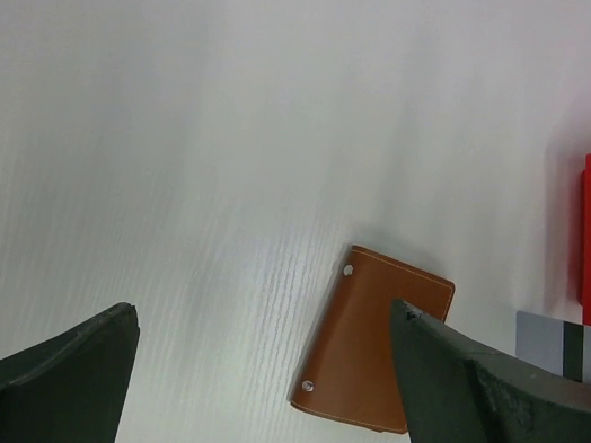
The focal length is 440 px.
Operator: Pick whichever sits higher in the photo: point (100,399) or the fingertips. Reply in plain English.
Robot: In the photo, the fingertips appear higher than point (100,399).
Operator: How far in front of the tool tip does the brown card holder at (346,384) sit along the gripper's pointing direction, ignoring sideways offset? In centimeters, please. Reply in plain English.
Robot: Moving straight along its axis, the tool tip reaches the level of the brown card holder at (346,384) after 3.0 cm.
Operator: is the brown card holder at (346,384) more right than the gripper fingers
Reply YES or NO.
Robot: YES
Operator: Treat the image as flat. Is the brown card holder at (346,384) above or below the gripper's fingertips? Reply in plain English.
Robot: The brown card holder at (346,384) appears below the gripper's fingertips in the image.
